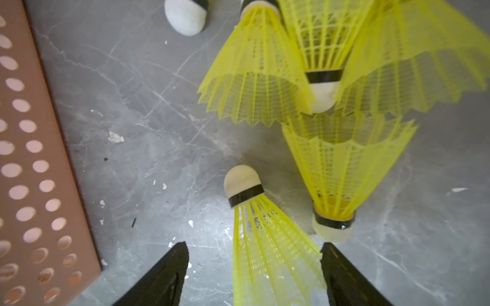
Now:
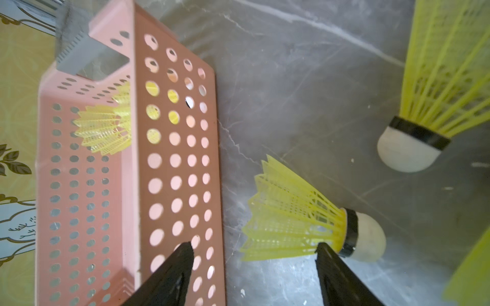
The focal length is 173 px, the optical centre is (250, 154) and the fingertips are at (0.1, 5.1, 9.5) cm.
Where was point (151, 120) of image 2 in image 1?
out of view
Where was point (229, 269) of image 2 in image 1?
[84, 188]
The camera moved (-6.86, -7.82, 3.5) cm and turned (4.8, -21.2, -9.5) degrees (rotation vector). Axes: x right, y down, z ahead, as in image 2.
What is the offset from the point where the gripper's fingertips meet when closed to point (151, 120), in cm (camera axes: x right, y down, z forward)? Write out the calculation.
In image 1: out of view, so can't triangulate
Depth ≈ 10.7 cm
Right of the camera ≈ -6.1 cm
Down from the camera ≈ -1.9 cm
Offset = (right, down, depth) - fingertips = (-6.1, -1.9, 10.7) - (0.1, 5.1, 9.5) = (-6.2, -7.0, 1.2) cm
Between the fingers? no
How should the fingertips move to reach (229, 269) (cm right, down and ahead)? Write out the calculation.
In image 1: (84, 188)
Lens distortion: small
Corrected for the turn = (84, 188) rotated by (-4.8, 21.2, 9.5) degrees = (173, 176)
Disparity in y = 176 - 269 = -93 px
Pixels from centre = 176 - 154 = 22 px
Depth = (focal length * move down - pixels from centre * move ahead) / disparity = (173 * (-7.82) - 22 * 3.5) / (-93) = (-1352.86 - 77) / (-93) = -1429.86 / (-93) = 15.4 cm
Right of the camera ≈ -1.9 cm
Down from the camera ≈ 9.6 cm
Offset = (right, down, depth) - fingertips = (-1.9, 9.6, 15.4) - (0.1, 5.1, 9.5) = (-2.0, 4.5, 5.9) cm
Between the fingers? no
